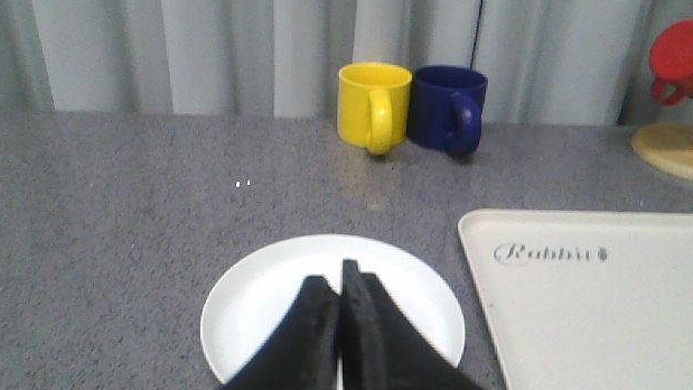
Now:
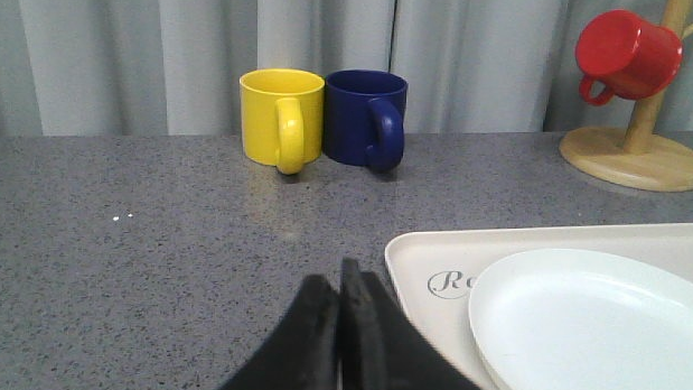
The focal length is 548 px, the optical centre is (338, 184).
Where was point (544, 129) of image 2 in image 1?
[619, 123]
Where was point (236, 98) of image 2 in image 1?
[334, 86]
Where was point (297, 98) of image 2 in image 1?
[387, 90]
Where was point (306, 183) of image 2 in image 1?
[391, 163]
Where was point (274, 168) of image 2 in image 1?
[365, 149]
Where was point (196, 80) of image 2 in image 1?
[300, 70]
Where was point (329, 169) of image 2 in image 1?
[412, 152]
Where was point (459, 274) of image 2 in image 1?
[522, 246]
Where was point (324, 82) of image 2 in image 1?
[411, 76]
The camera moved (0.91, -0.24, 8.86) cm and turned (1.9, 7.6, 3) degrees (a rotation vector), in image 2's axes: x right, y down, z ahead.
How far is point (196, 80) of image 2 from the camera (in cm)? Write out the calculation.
In image 1: (300, 70)
Lens distortion: small
Without the rotation = (300, 70) rotated by (-1.9, -7.6, -3) degrees = (221, 91)
Shift in x = 221 - 196 = 25 px
Pixels from centre = 221 - 338 = -117 px
Depth = (focal length * move right - pixels from centre * move ahead) / shift = (548 * 0.91 - (-117) * 8.86) / 25 = (498.68 - (-1036.62)) / 25 = 1535.3 / 25 = 61.4 cm
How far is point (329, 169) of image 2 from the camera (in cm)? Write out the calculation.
In image 1: (412, 152)
Lens distortion: small
Without the rotation = (412, 152) rotated by (-1.9, -7.6, -3) degrees = (338, 169)
Shift in x = 338 - 329 = 9 px, too small to triangulate
Depth by eye: about 57.9 cm
